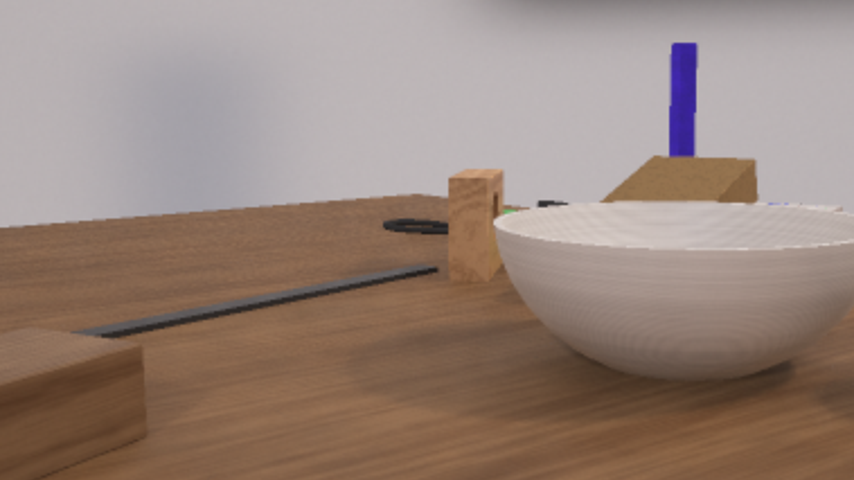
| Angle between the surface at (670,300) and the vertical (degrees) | 22 |
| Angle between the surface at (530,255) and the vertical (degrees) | 12 |
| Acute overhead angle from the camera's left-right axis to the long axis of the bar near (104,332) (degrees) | 48 |
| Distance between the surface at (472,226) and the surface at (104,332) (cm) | 21.7 |
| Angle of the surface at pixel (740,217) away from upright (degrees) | 13 |
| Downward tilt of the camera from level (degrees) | 8 |
